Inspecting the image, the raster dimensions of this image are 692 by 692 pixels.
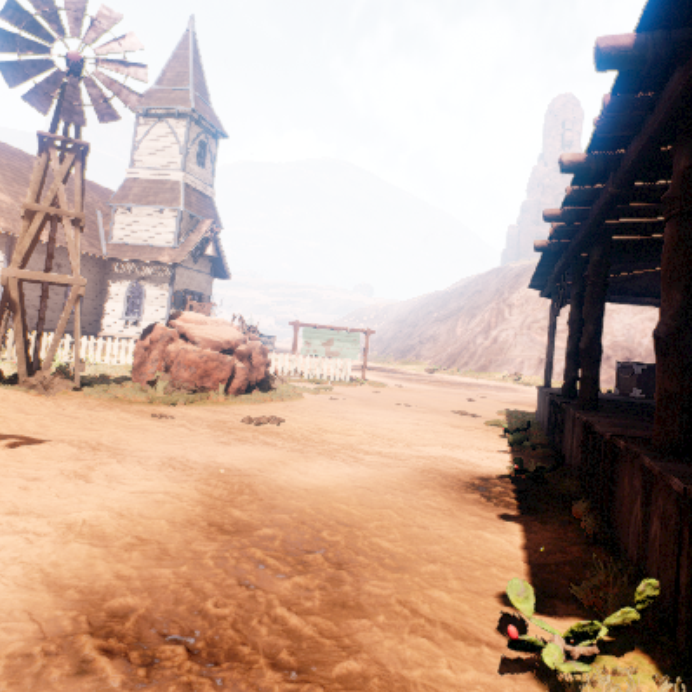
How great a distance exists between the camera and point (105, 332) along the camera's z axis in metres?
31.8

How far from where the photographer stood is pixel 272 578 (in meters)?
3.82

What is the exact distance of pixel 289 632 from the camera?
10.3 feet

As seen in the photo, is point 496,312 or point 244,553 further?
point 496,312

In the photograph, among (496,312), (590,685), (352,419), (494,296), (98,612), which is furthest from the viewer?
(494,296)

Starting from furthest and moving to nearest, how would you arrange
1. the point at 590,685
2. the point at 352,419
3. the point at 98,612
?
1. the point at 352,419
2. the point at 98,612
3. the point at 590,685

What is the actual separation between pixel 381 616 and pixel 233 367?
11046 millimetres

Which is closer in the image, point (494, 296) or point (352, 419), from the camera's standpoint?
point (352, 419)

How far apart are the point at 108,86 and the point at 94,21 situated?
4.51 ft

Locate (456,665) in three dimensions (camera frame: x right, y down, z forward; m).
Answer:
(0.58, 1.61, 2.83)

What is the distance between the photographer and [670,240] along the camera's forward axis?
3.94m

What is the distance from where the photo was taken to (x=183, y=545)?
434 cm

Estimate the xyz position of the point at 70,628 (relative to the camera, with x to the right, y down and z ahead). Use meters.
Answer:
(-1.37, 1.43, 3.10)

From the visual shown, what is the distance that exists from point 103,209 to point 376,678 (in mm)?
37286

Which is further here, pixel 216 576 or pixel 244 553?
pixel 244 553

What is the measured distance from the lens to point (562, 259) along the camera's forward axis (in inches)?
374

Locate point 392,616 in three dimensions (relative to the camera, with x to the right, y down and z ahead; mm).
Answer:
(293, 1581, 3321)

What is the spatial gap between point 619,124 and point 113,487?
5639 millimetres

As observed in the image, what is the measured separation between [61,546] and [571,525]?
4.27 metres

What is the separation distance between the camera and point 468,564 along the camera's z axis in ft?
13.7

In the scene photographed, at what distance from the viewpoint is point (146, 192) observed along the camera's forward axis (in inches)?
1243

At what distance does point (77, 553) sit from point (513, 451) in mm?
7188

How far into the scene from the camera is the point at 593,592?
365 cm
